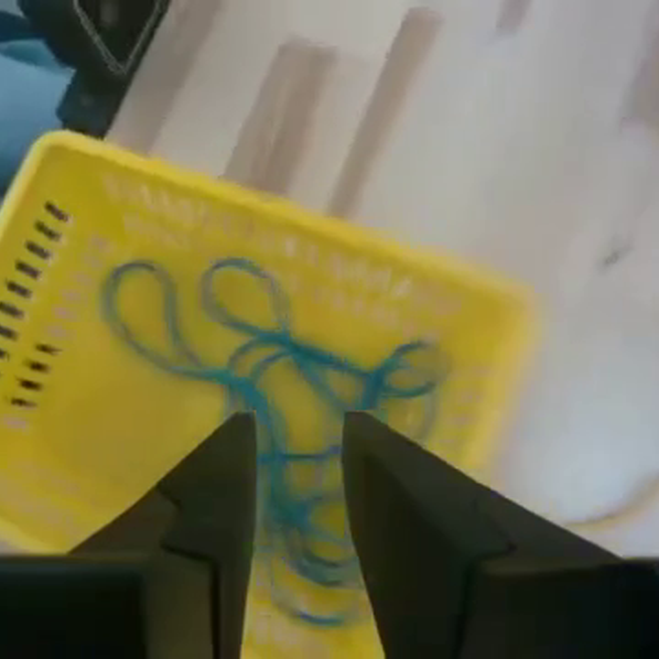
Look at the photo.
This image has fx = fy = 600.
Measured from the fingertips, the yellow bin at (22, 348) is 12.4 cm away.
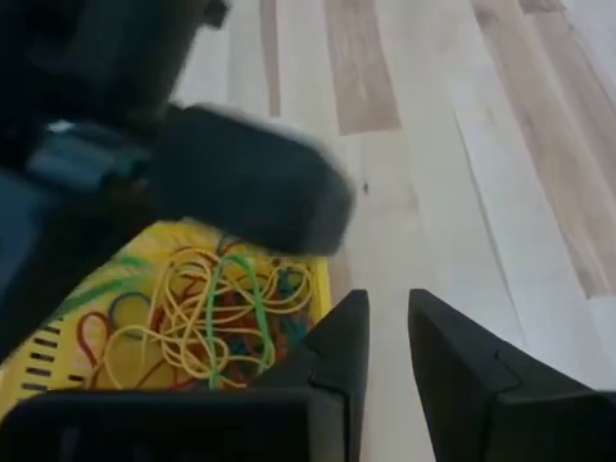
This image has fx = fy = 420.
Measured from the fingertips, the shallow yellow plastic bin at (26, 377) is 18.9 cm away.
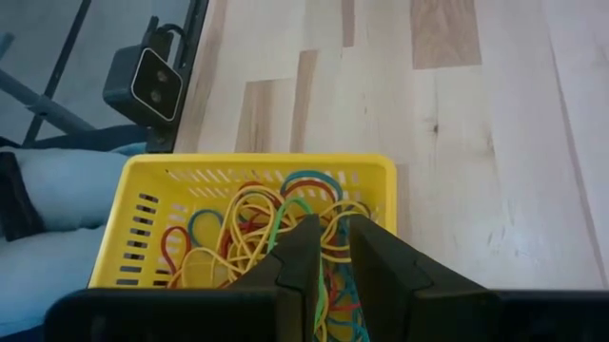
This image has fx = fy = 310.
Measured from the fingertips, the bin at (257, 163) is 6.8 cm away.
